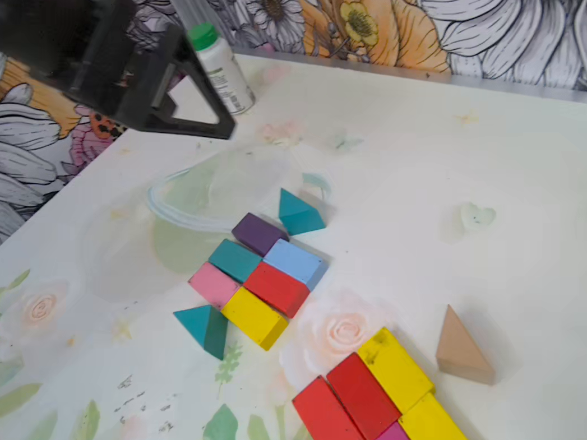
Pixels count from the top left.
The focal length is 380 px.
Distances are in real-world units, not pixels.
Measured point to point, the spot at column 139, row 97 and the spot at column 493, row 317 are 11.1 in apart.
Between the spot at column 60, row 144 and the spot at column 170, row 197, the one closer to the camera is the spot at column 170, row 197.
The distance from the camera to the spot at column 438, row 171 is 14.7 in.
